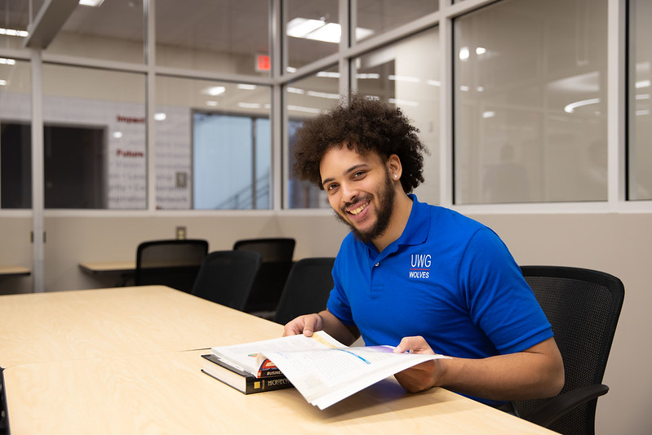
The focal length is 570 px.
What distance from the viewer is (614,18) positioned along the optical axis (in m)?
2.58

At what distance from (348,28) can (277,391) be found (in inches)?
154

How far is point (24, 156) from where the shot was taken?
4.49m

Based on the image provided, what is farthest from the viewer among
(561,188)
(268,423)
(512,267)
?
(561,188)

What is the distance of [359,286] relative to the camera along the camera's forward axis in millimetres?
1511

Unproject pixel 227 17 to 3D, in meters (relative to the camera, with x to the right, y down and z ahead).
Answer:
(-0.92, -1.86, 5.32)

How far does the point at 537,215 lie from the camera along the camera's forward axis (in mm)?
2875

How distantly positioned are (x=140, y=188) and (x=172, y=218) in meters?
0.37

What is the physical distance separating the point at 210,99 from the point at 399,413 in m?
4.67

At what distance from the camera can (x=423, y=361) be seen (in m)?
1.06

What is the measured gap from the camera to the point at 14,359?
148 centimetres

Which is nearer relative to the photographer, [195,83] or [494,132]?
[494,132]

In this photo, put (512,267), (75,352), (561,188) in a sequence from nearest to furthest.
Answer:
1. (512,267)
2. (75,352)
3. (561,188)

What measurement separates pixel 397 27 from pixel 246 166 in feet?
6.95

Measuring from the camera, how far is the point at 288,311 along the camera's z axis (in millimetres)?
2164

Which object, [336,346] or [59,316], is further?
[59,316]

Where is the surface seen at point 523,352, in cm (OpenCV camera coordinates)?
(42, 29, 123)

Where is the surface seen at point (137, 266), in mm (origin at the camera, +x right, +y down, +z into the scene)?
(-1245, 323, 3783)

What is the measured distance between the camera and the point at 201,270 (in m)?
2.90

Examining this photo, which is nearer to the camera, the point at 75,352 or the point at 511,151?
the point at 75,352

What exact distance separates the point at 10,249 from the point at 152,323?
10.1 ft

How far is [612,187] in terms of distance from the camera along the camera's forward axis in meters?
2.58

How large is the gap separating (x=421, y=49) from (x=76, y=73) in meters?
2.84
